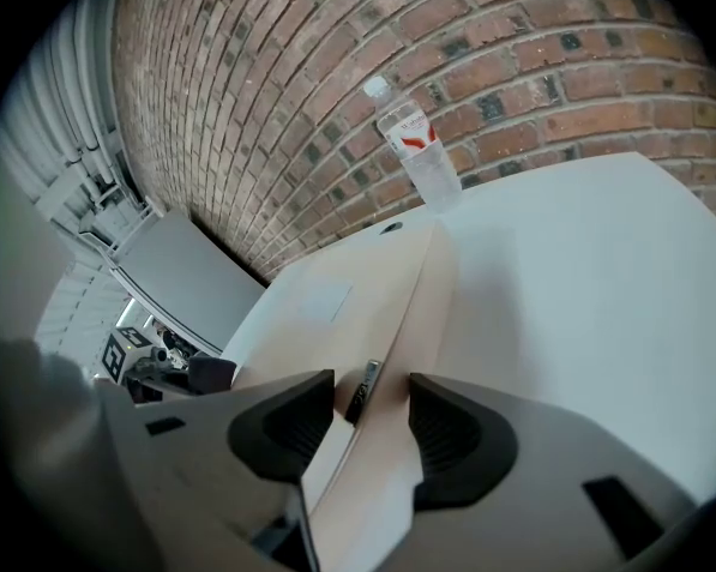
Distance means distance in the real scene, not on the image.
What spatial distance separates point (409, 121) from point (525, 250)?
0.21 m

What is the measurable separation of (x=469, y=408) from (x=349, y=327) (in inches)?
3.75

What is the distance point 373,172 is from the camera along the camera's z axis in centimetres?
35.3

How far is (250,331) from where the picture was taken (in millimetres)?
611

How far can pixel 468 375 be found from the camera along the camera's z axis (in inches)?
4.59

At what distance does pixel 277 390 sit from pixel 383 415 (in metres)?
0.07

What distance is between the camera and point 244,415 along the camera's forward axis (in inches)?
2.15

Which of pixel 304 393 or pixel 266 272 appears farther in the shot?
pixel 266 272

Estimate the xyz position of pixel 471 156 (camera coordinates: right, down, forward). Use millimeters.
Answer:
(197, -229, 242)

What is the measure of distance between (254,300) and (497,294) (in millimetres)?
1270

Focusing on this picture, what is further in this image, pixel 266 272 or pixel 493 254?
pixel 266 272

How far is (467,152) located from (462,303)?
10.99 inches

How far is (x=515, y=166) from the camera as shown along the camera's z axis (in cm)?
21.3

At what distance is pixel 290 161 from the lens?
0.41 metres

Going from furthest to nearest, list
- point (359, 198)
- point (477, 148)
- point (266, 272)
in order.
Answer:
point (266, 272), point (359, 198), point (477, 148)

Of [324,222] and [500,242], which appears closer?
[500,242]

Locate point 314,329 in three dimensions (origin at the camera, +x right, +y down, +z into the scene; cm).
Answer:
(-3.8, 3.8, 15.5)

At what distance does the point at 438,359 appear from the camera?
5.54 inches

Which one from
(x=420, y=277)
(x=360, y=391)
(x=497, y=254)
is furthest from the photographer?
(x=497, y=254)

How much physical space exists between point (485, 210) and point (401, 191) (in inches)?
7.94

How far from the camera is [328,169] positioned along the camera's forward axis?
0.39 metres

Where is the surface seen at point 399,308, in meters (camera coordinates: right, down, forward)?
(0.029, 0.016, 0.124)

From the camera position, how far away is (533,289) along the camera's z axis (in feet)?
0.38
